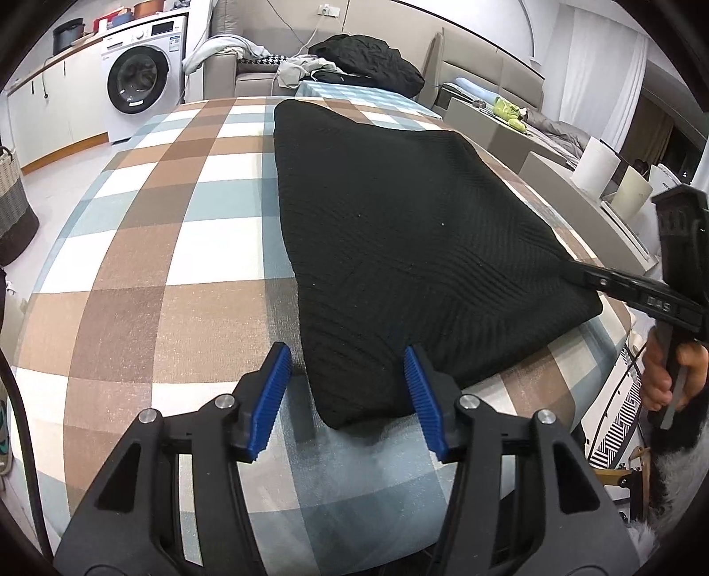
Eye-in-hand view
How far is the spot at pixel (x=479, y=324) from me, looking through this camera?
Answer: about 0.165 m
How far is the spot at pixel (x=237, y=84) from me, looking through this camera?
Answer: about 1.292 m
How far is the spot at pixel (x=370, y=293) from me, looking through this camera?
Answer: about 0.162 m
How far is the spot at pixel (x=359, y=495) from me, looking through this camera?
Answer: about 0.096 m
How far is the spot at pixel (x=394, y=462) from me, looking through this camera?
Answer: about 0.110 m
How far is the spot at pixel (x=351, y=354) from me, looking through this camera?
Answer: about 0.134 m
